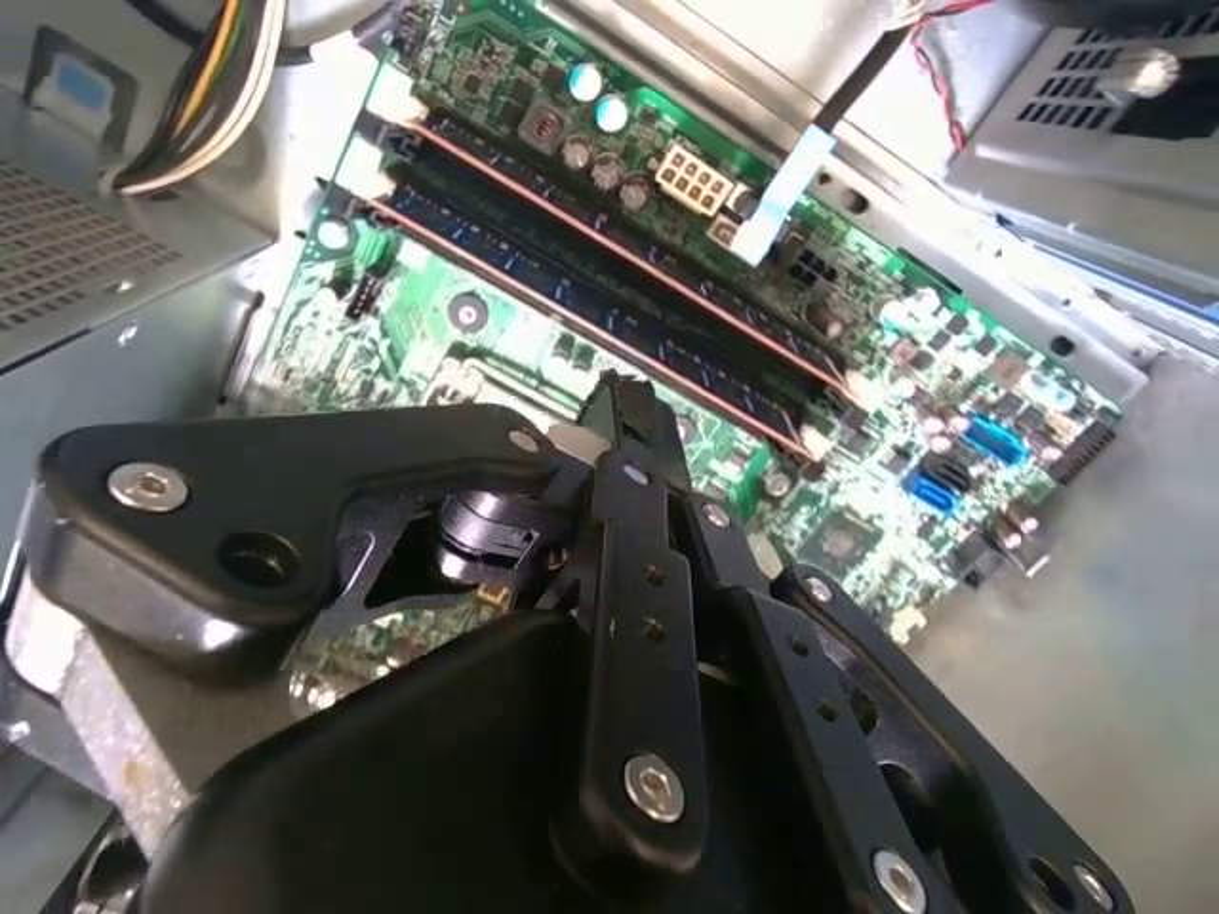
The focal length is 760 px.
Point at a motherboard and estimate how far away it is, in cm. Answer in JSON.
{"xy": [526, 227], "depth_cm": 20.9}
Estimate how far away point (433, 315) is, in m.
0.227
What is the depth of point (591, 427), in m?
0.150
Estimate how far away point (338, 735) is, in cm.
6.2
